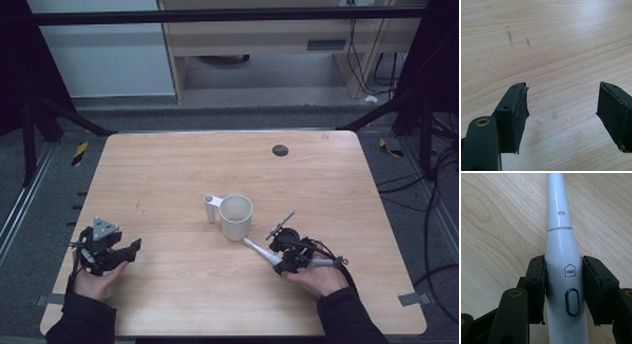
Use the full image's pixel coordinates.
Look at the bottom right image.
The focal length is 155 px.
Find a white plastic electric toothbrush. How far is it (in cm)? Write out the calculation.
Position in the image: (561, 261)
Edge pixels: (545, 260), (580, 257)
Apparent span = √((580 − 545)² + (260 − 257)²) = 35 px
Real span ≈ 2.0 cm
Depth = focal length × real span ÷ apparent span = 155 × 2.0 ÷ 35 = 8.9 cm
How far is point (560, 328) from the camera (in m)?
0.083
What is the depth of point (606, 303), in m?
0.071
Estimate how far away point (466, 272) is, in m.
0.112
